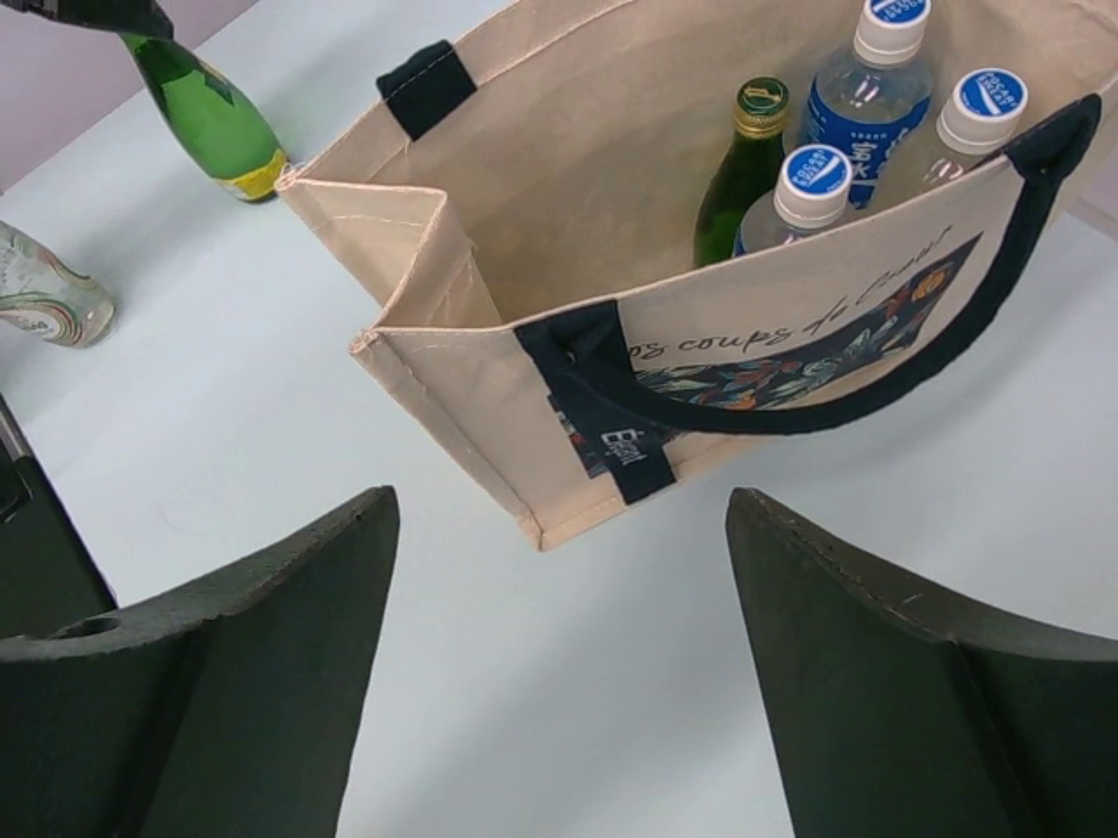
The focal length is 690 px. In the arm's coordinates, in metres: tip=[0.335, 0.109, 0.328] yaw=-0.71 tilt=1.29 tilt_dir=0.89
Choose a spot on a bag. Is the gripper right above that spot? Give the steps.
Bag: pixel (510, 201)
Going straight down, the gripper lands at: (631, 635)
Error right in the image ≈ -0.049 m
Error up in the image ≈ 0.215 m
Image right, in the arm's axes = (cos(yaw), sin(yaw)) = (cos(-0.71), sin(-0.71)) = (0.758, -0.652)
Image up, in the arm's axes = (-sin(yaw), cos(yaw)) = (0.652, 0.758)
Move = error right × image right + error up × image up = -0.049 × (0.758, -0.652) + 0.215 × (0.652, 0.758) = (0.103, 0.195) m
Target = tip + move = (0.335, 0.109) + (0.103, 0.195) = (0.438, 0.304) m
Length of the move = √(0.103² + 0.195²) = 0.221 m
Lined up (within 0.02 m)? 0.221 ≥ 0.02, so no
